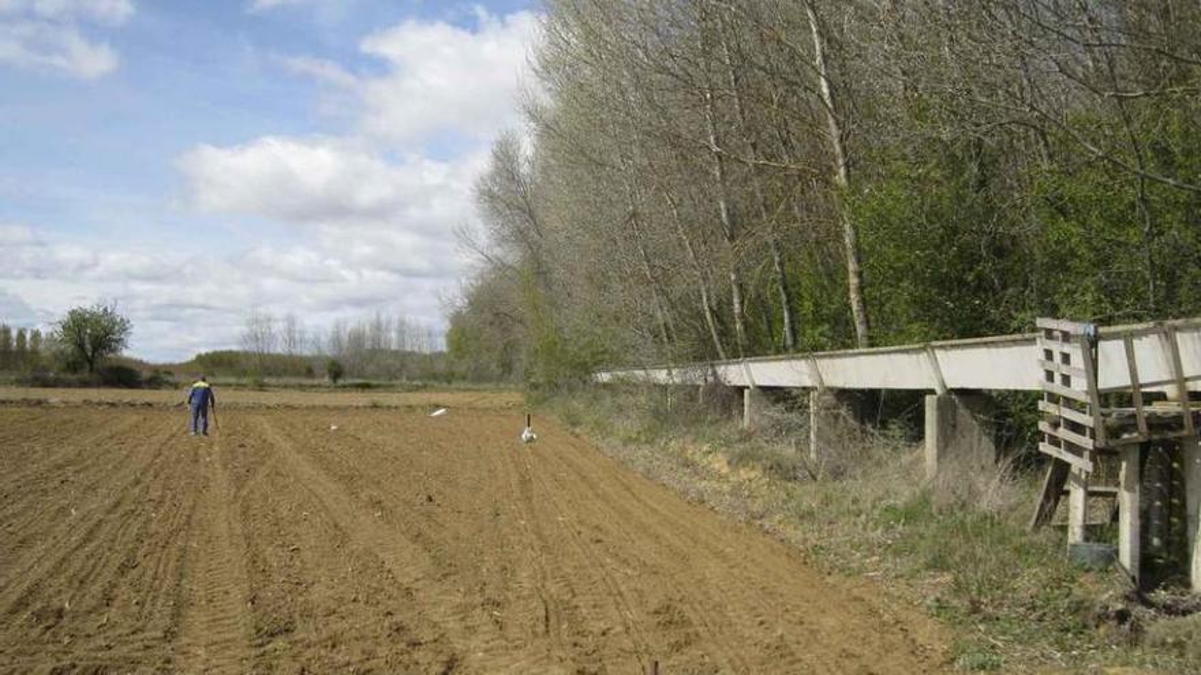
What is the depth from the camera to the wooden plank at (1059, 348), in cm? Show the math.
Opposite edges: (1039, 350), (1079, 344)
Real size across the view ~ 36.5 cm
Size in pixels = sqrt((1079 - 1039)**2 + (350 - 344)**2) = 40 px
Focal length ~ 1030 px
Distance = focal length * real size / size in pixels = 1030 * 36.5 / 40 = 939.9 cm
